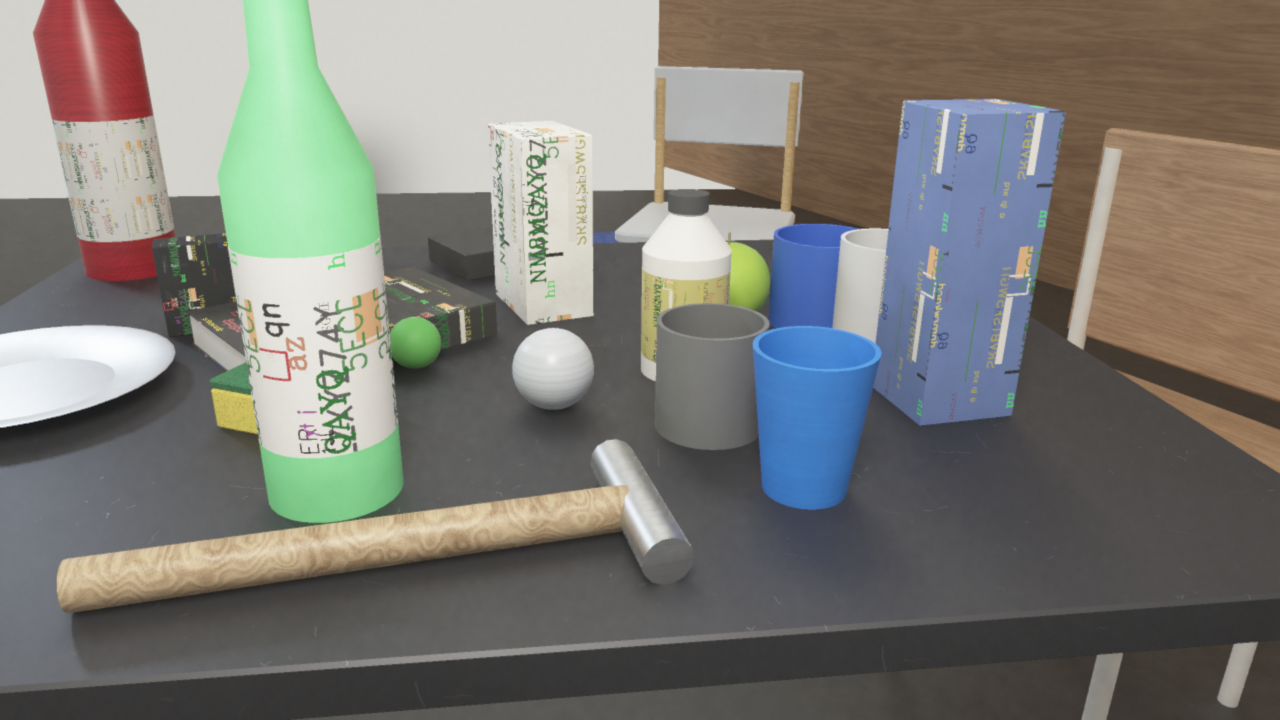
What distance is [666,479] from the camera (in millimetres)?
554

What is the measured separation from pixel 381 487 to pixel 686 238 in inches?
10.90

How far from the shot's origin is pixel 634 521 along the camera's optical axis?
0.469m

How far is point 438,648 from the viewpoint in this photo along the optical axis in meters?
0.409

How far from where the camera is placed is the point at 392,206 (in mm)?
4769

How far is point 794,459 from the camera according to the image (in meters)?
0.511

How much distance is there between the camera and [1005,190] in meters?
0.576

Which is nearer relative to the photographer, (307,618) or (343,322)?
(307,618)

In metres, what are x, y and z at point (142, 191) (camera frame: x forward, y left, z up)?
(0.903, 0.490, 0.166)

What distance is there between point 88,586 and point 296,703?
0.368ft

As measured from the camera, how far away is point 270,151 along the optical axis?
43.6cm

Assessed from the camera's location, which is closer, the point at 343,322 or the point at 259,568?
the point at 259,568

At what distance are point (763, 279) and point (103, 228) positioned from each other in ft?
2.110

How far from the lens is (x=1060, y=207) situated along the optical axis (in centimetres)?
351.9

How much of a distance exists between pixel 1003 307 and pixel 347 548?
17.14 inches

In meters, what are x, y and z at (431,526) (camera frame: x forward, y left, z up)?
(0.460, 0.105, -0.084)

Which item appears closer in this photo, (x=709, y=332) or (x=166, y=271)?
(x=709, y=332)
